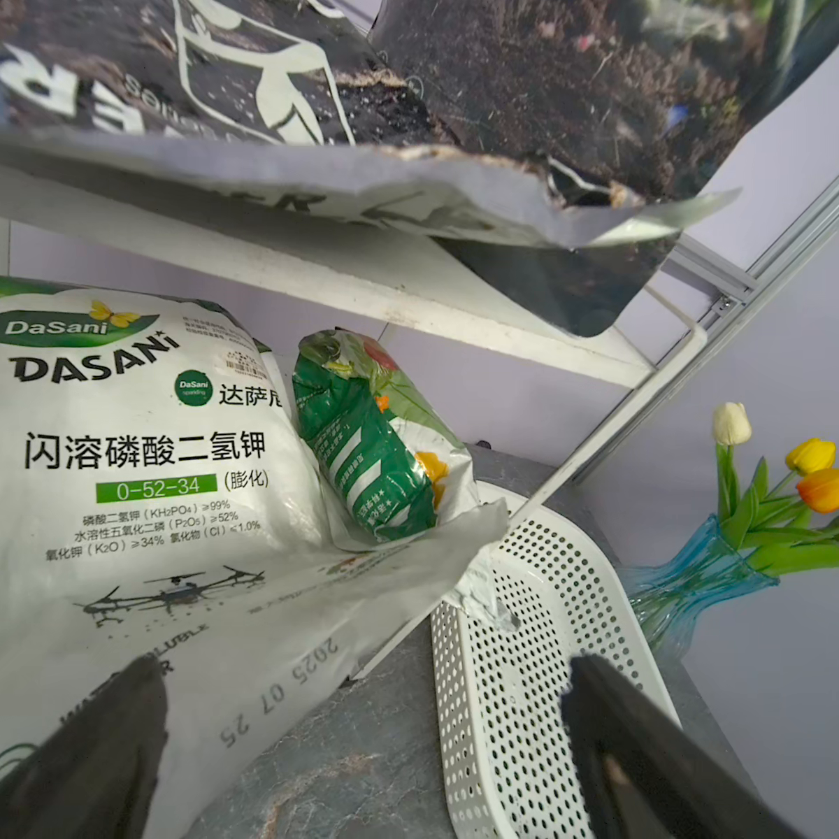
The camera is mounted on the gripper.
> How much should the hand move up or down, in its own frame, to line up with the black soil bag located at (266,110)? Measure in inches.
3.9 inches up
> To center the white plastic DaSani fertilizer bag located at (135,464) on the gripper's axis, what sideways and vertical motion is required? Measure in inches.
4.0 inches to the left, 1.0 inches down
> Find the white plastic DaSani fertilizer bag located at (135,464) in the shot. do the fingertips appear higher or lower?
lower
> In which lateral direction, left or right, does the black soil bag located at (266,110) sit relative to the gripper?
left
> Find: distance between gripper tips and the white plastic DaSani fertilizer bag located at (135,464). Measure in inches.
6.2 inches
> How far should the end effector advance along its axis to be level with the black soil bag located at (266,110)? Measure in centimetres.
8.1 centimetres
